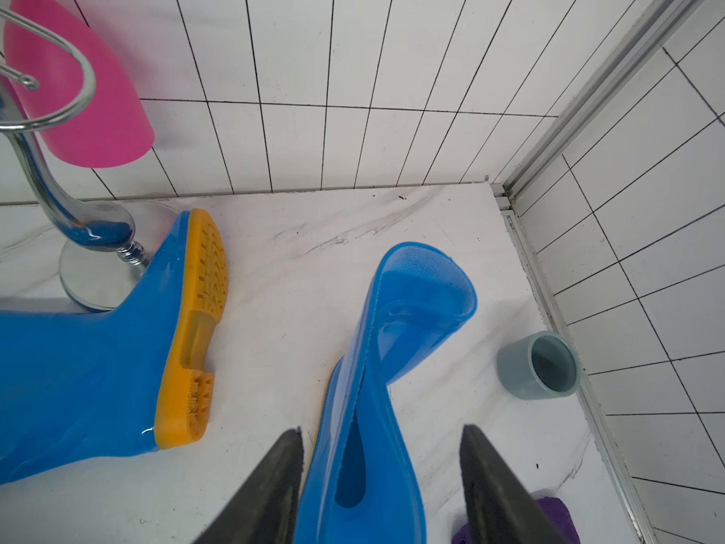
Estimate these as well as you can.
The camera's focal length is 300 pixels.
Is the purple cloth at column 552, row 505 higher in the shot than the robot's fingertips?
no
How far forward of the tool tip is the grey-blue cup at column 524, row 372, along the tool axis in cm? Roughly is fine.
23 cm
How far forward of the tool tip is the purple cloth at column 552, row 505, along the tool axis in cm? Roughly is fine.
15 cm
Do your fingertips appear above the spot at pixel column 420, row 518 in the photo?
yes
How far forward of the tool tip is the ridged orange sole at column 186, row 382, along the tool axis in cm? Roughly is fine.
15 cm
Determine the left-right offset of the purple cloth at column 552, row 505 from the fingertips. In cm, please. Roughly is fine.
right by 21 cm
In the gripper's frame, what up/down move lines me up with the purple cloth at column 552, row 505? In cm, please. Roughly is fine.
down by 32 cm
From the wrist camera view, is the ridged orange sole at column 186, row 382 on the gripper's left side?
yes
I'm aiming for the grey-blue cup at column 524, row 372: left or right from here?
right
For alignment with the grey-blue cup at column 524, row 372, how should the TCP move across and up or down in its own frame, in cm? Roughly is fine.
right by 18 cm and down by 19 cm
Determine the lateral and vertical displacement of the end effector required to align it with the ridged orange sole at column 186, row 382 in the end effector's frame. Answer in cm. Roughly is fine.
left by 19 cm and down by 13 cm
